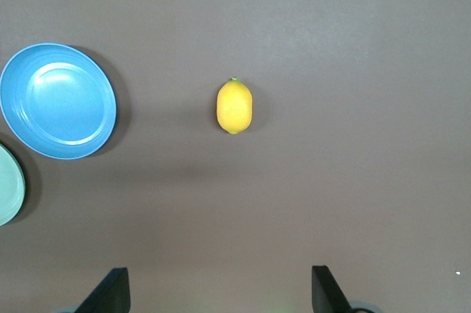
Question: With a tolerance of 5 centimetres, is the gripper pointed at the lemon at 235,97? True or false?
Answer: false

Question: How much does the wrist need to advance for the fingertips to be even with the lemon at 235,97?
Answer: 36.0 centimetres

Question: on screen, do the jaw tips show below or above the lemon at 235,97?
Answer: below

